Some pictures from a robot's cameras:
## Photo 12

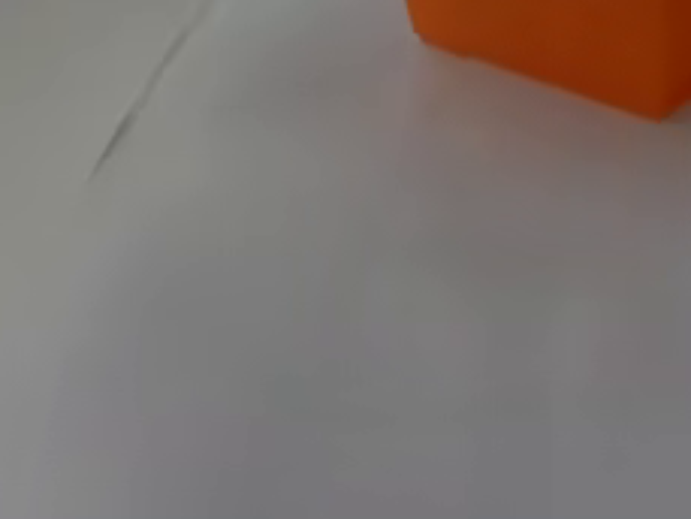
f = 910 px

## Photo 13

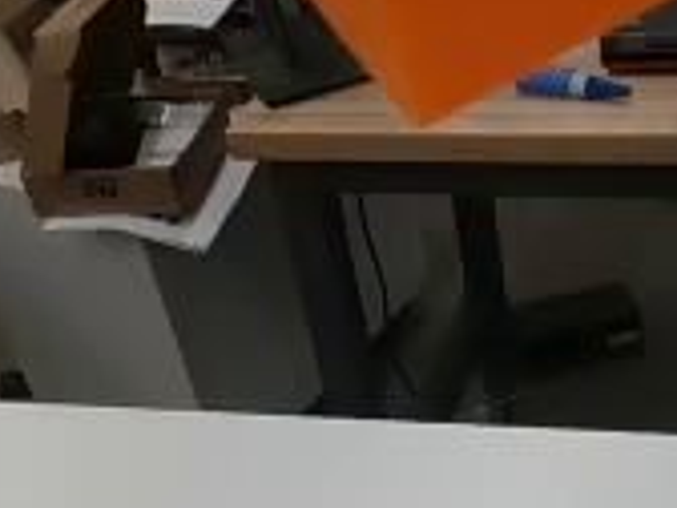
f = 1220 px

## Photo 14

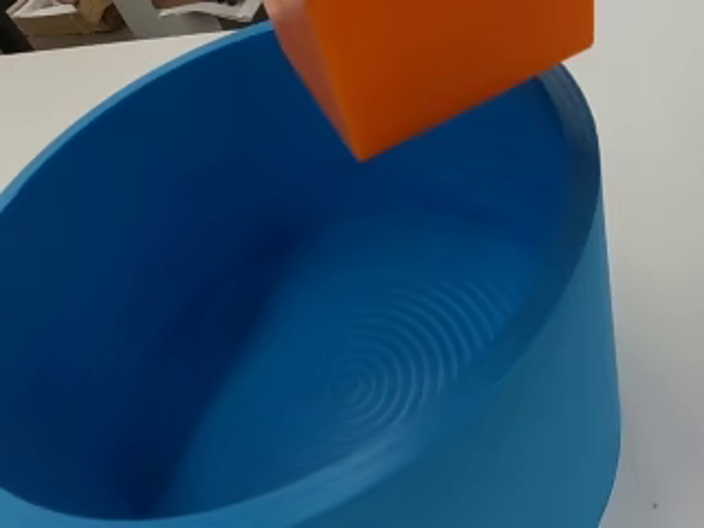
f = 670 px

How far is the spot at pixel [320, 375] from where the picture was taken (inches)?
9.2

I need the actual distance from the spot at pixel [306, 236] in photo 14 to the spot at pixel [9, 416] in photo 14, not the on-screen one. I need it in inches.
5.0

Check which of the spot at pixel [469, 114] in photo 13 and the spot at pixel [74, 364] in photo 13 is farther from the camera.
spot at pixel [74, 364] in photo 13

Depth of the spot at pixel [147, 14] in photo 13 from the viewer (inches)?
66.4

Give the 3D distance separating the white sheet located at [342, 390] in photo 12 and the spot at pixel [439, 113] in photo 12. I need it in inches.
7.2

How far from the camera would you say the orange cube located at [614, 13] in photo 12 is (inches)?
15.0

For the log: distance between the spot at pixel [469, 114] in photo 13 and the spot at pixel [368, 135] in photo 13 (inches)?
3.7

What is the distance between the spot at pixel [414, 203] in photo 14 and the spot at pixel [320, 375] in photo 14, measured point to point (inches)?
2.8

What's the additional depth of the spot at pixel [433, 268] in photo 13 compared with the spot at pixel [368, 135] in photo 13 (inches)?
42.2

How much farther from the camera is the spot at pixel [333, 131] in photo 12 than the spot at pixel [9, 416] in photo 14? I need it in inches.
12.1

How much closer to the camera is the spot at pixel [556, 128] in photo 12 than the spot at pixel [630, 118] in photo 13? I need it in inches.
25.2

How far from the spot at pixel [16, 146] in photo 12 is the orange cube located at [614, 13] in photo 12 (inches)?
14.9

